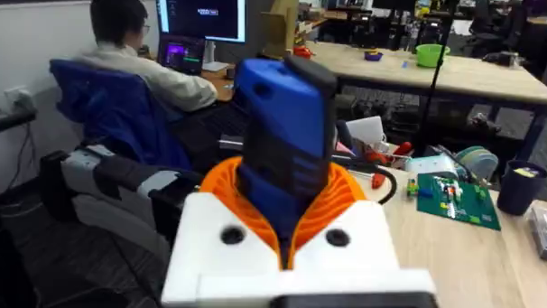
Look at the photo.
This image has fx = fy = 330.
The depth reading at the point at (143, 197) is 42 cm.
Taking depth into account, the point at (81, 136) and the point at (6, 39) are 78 cm apart.
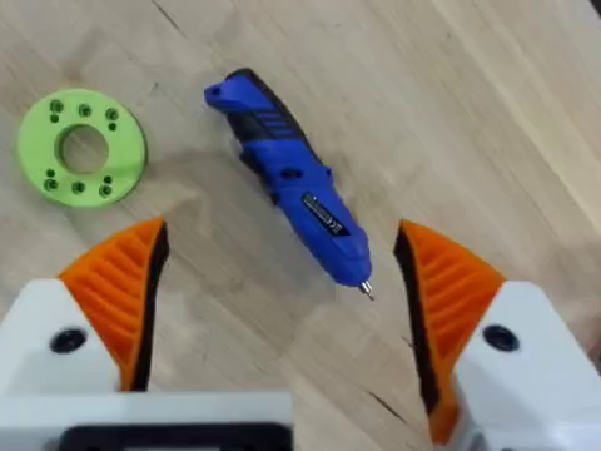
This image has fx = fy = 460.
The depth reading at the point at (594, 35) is 50 cm.
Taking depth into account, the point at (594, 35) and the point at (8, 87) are 56 cm apart.
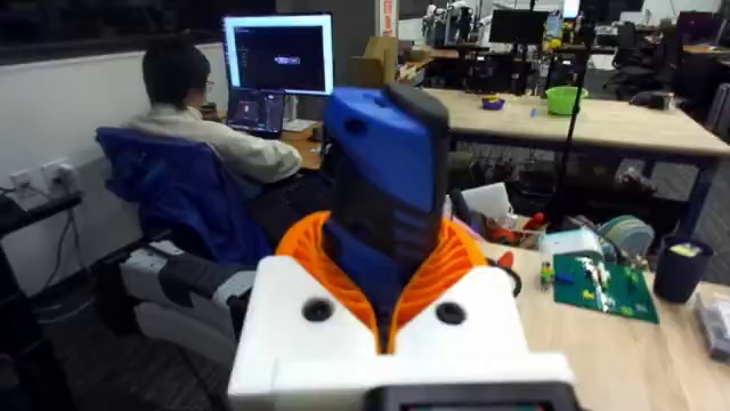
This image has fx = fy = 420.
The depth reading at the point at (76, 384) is 169 cm.
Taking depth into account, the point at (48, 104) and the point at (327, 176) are 168 cm apart.
